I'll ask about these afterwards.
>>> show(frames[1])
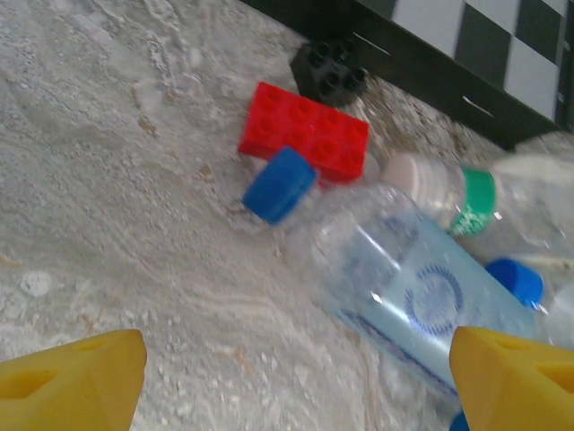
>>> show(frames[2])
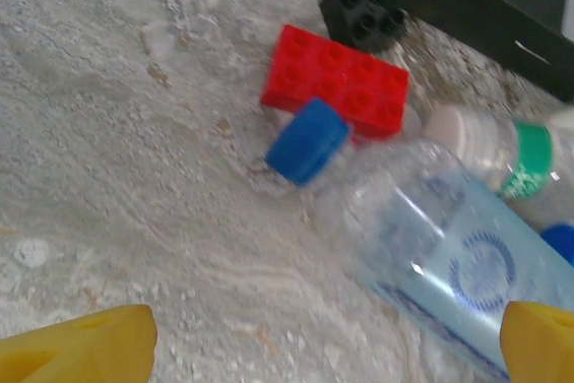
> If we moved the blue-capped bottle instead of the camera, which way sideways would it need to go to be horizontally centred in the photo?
left
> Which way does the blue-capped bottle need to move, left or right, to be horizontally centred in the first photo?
left
